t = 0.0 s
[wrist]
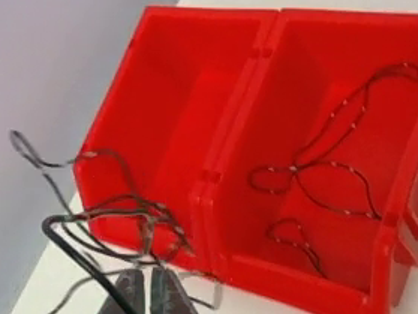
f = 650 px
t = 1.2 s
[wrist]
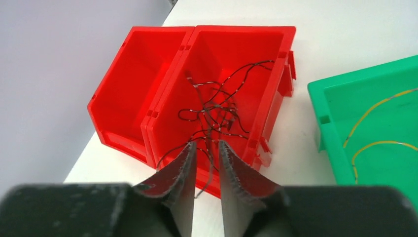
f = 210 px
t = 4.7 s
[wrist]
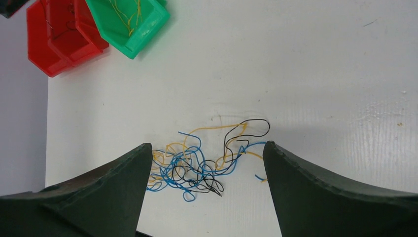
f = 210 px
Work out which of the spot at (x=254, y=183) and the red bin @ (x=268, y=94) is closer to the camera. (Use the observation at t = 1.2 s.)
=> the spot at (x=254, y=183)
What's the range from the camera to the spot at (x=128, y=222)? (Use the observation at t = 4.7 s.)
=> 106 mm
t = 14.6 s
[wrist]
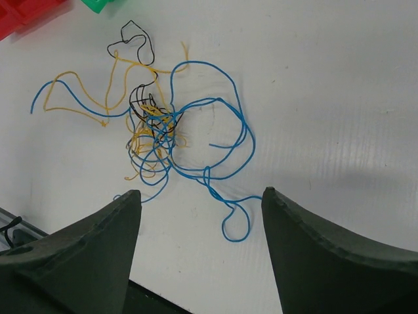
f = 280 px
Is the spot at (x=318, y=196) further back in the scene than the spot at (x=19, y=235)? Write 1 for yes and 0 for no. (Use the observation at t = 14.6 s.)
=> 0
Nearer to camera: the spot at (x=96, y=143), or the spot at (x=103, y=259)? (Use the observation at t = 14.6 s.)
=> the spot at (x=103, y=259)
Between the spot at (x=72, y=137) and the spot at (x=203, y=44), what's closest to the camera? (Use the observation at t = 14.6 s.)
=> the spot at (x=203, y=44)
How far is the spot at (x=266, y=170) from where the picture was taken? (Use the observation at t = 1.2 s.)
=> 239 mm
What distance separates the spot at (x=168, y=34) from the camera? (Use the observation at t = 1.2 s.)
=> 284 mm
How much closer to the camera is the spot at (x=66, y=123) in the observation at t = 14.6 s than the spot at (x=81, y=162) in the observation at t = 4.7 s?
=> 95 mm
